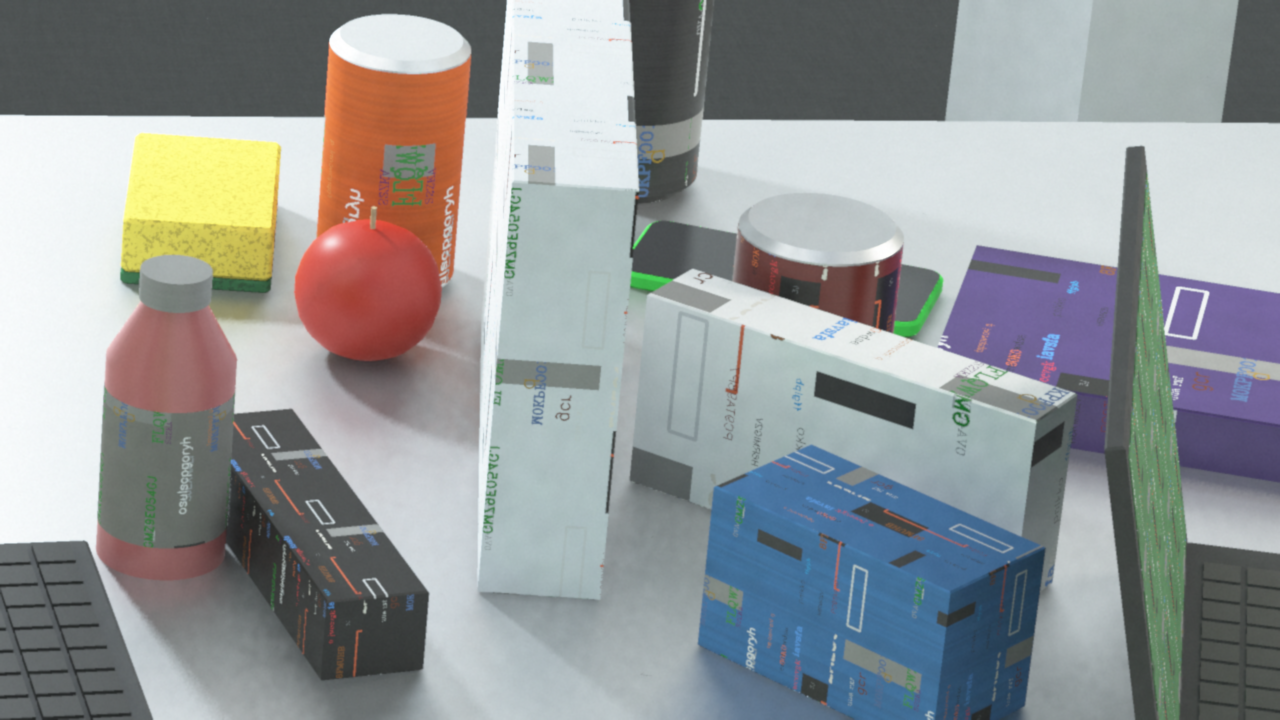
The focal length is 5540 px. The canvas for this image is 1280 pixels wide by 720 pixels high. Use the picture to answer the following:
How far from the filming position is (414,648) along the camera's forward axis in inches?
89.38

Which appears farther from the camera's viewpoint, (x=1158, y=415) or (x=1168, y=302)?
(x=1168, y=302)

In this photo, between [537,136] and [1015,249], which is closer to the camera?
[537,136]

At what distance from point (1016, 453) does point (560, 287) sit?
211mm

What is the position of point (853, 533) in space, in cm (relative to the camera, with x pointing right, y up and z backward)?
(8.7, -7.1, -225.7)

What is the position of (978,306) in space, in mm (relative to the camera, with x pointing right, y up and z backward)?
(158, 25, -2595)

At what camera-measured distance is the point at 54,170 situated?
2718 mm

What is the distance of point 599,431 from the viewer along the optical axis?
2.31m

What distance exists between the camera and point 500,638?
230.9 cm

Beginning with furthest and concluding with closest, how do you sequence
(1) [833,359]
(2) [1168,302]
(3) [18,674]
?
(2) [1168,302], (1) [833,359], (3) [18,674]

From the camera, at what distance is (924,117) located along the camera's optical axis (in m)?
5.13

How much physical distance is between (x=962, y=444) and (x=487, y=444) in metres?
0.20

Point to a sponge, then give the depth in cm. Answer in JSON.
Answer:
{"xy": [203, 207], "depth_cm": 260.9}

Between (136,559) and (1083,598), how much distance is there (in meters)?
0.41

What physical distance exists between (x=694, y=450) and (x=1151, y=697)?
0.37 m

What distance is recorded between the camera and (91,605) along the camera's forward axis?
7.437 feet

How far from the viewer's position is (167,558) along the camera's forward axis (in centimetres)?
232.6

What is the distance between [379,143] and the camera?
2.57 m
